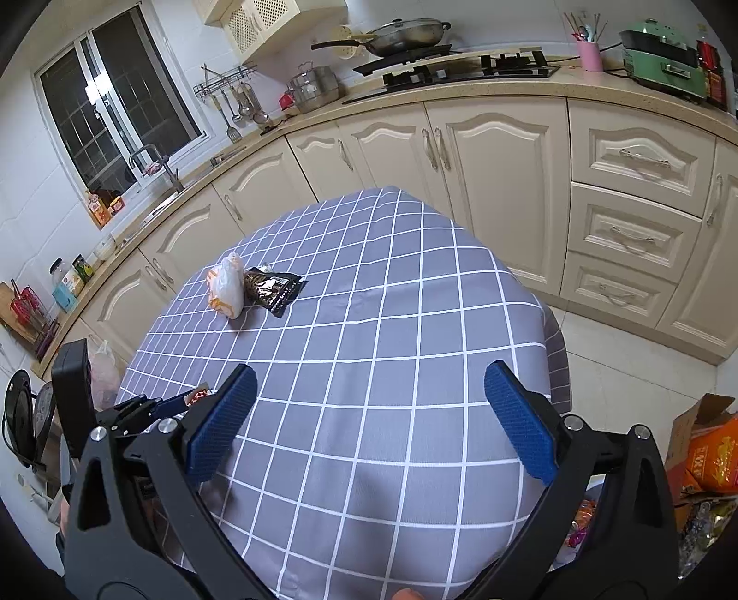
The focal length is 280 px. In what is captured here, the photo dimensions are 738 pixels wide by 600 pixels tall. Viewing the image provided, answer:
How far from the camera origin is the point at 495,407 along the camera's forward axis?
0.330ft

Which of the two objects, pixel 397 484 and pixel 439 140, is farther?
pixel 439 140

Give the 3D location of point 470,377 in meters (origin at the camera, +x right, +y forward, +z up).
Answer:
(0.065, 0.171, -0.060)

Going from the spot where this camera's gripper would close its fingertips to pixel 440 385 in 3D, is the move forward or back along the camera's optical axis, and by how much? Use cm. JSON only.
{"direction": "forward", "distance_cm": 4.6}

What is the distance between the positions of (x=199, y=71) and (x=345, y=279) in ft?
6.399

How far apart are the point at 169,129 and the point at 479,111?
1787 mm

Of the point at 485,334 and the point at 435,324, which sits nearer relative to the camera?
the point at 485,334

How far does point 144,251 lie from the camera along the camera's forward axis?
2.994ft

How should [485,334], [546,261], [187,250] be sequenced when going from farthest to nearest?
1. [187,250]
2. [546,261]
3. [485,334]

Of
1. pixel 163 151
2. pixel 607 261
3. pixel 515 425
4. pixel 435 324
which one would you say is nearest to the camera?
pixel 515 425

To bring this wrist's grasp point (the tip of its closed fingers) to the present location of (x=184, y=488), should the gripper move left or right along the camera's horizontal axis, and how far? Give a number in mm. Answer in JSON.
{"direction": "left", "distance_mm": 45}

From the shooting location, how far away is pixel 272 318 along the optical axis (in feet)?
0.948

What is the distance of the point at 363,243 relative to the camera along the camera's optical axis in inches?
12.77

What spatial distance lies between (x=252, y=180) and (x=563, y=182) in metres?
1.240

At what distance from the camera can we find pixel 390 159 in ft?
3.091

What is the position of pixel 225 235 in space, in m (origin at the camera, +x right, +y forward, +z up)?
(-0.670, 1.174, 0.229)

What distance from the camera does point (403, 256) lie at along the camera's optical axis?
282 mm

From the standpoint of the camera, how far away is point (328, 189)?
1325mm

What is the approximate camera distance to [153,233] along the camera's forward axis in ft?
3.040

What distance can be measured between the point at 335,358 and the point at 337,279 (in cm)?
9.9

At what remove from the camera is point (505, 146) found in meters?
0.629

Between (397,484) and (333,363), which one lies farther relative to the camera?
(333,363)

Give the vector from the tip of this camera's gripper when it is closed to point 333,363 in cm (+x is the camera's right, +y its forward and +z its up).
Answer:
(-3.1, 9.1, -2.6)

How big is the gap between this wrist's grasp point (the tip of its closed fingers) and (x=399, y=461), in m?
0.073

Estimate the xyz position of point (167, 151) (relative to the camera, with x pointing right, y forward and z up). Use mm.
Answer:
(-1302, 1320, 855)

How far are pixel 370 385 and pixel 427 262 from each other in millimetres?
128

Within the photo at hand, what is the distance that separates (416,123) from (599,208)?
0.583 m
